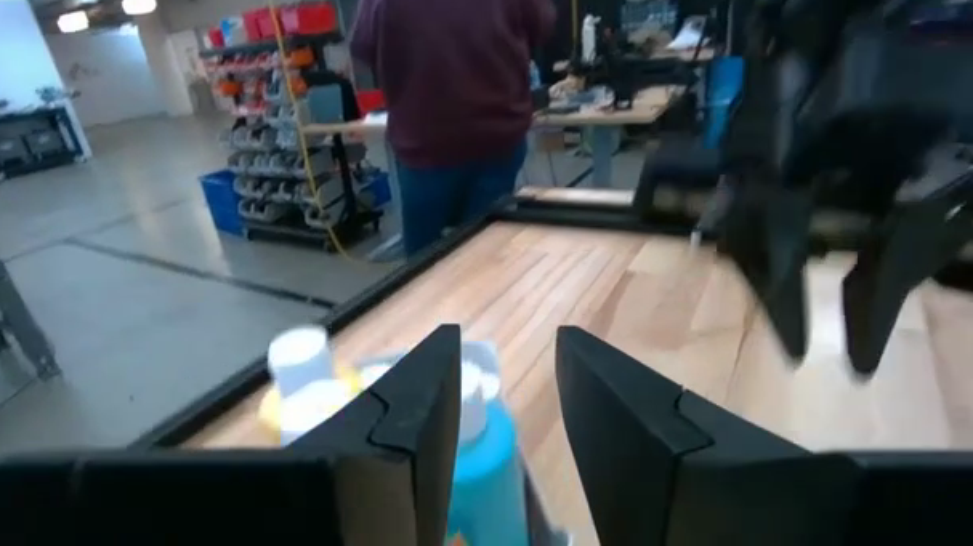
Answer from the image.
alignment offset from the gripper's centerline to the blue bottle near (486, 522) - 0.2 centimeters to the left, 10.7 centimeters down
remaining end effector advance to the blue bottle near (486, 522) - 5.7 centimeters
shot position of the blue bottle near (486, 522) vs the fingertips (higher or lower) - lower
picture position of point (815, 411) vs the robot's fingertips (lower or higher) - lower
